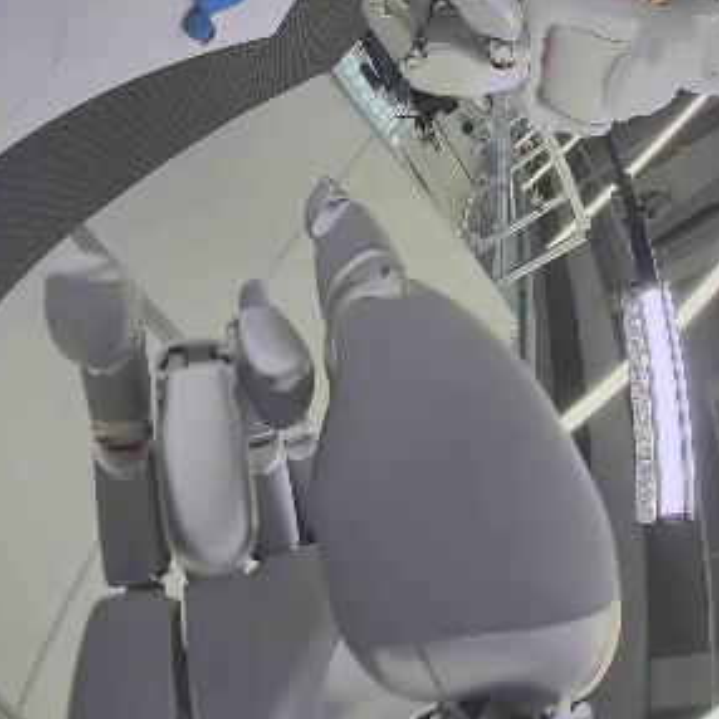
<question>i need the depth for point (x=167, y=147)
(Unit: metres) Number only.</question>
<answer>0.331</answer>
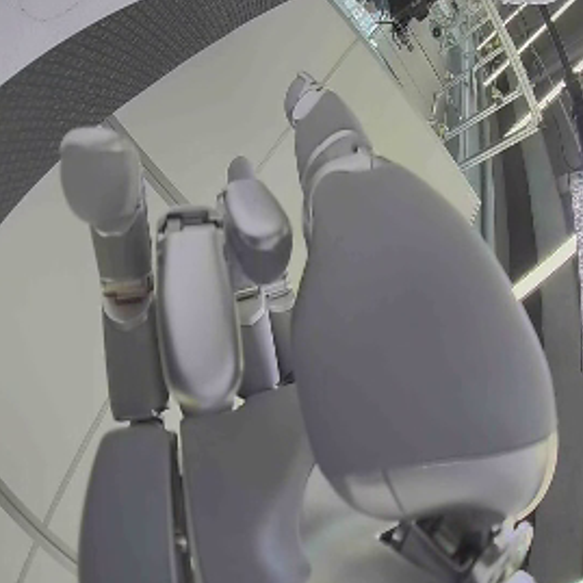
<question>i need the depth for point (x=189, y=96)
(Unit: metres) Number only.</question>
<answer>1.006</answer>
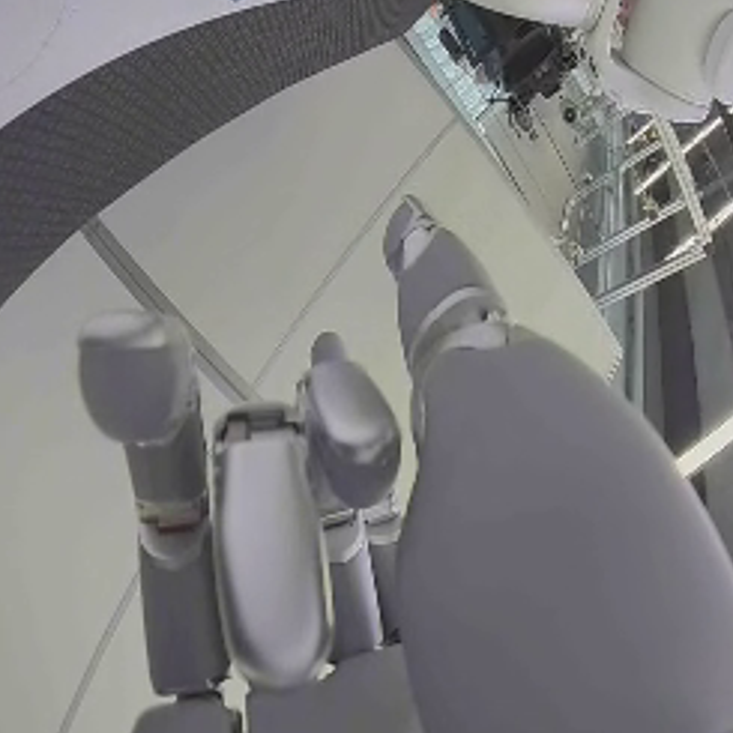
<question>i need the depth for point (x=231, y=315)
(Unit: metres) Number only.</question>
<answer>1.135</answer>
